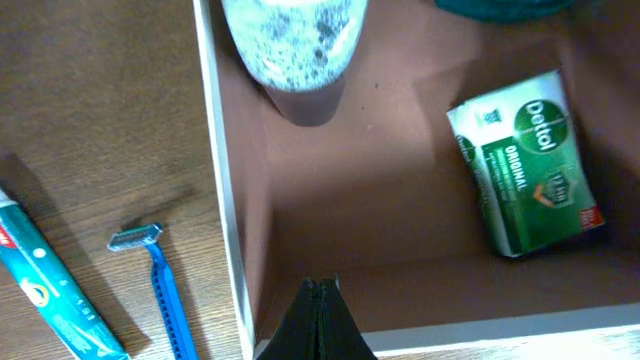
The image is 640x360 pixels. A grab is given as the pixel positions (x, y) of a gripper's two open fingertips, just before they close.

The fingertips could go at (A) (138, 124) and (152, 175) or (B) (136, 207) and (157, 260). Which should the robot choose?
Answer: B

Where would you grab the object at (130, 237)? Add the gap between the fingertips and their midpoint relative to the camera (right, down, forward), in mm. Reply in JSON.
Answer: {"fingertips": [[134, 209], [149, 260]], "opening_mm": 33, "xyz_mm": [-112, 34, 201]}

